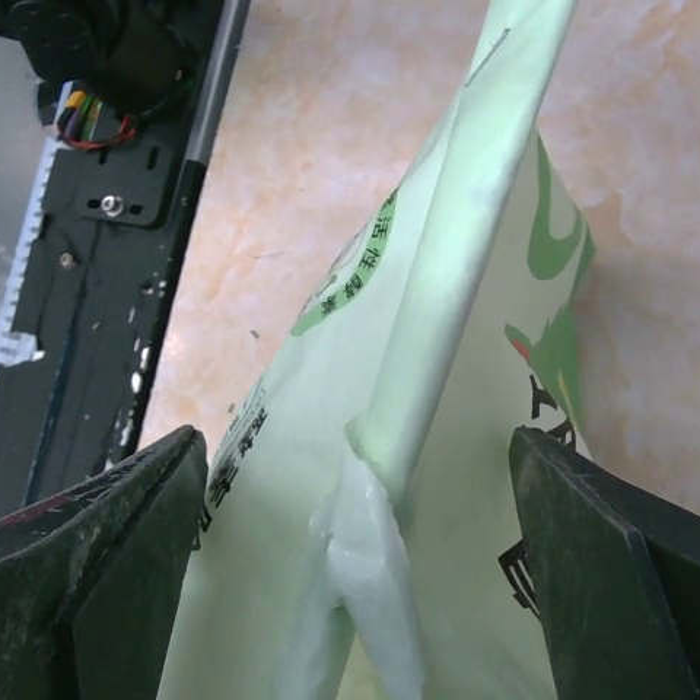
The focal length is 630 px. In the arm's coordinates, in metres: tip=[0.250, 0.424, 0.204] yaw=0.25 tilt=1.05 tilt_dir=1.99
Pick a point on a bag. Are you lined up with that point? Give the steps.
Bag: at (426, 360)
Where the gripper would land, going straight down: (361, 441)
Offset right in the picture: about 0.022 m
Offset up in the picture: about 0.014 m
Picture right, in the arm's axes = (cos(yaw), sin(yaw)) = (cos(0.25), sin(0.25)) = (0.969, 0.247)
Picture up, in the arm's axes = (-sin(yaw), cos(yaw)) = (-0.247, 0.969)
Move = offset right * picture right + offset up * picture up = 0.022 * (0.969, 0.247) + 0.014 * (-0.247, 0.969) = (0.018, 0.019) m
New position = tip + move = (0.250, 0.424) + (0.018, 0.019) = (0.268, 0.443) m
Length of the move = sqrt(0.018^2 + 0.019^2) = 0.026 m
Lined up (within 0.02 m)? 0.026 >= 0.02, so no
